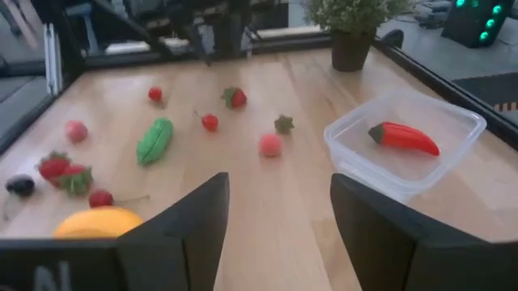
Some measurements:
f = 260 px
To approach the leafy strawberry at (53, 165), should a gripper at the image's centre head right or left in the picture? Left
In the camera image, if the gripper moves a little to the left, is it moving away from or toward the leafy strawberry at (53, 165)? Toward
